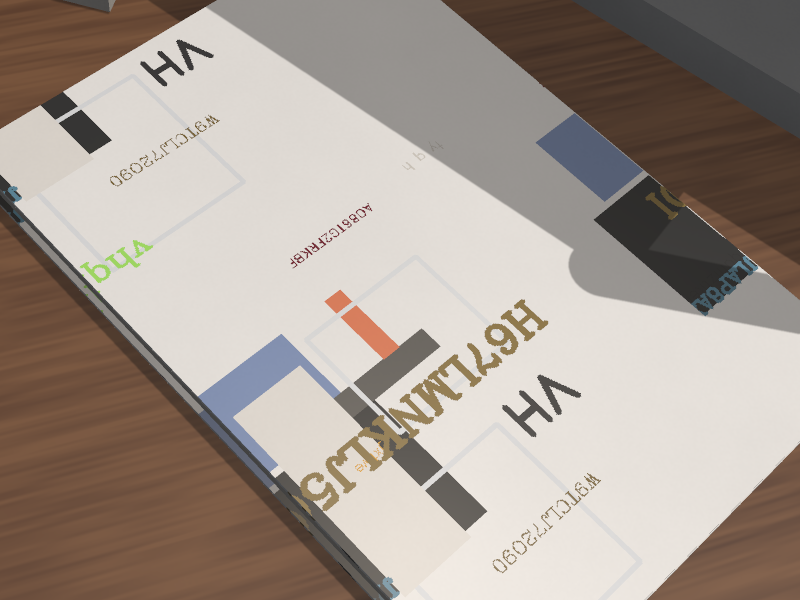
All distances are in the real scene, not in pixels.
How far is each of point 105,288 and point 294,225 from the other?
44 mm

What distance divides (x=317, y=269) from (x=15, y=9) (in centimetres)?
11.1

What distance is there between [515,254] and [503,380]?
3.3 cm

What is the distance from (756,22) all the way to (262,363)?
6.30 inches

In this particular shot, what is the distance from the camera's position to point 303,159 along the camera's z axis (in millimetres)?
309

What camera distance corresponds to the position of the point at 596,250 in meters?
0.305

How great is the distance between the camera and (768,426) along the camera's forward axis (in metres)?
0.286

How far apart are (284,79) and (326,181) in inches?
1.24

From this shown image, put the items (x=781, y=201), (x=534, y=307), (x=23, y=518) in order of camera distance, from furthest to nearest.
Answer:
(x=781, y=201)
(x=534, y=307)
(x=23, y=518)

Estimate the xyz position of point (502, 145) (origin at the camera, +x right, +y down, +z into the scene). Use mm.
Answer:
(25, -37, 318)

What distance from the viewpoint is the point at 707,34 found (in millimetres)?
338

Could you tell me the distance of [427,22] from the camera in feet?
1.101

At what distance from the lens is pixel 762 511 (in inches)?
11.25

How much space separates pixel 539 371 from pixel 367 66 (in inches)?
3.58

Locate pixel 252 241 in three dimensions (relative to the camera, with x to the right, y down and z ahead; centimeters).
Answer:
(-3.3, -1.3, 29.6)

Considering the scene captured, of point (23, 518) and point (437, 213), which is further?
point (437, 213)

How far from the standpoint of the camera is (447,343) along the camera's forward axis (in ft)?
0.945

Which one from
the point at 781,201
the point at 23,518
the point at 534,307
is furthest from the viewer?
the point at 781,201

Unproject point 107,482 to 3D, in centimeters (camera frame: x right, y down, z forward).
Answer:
(-6.0, 3.8, 27.3)

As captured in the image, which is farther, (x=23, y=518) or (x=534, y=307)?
(x=534, y=307)

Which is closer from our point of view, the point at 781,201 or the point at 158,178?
the point at 158,178

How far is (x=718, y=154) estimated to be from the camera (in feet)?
1.101

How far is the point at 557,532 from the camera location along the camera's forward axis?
26.8 cm
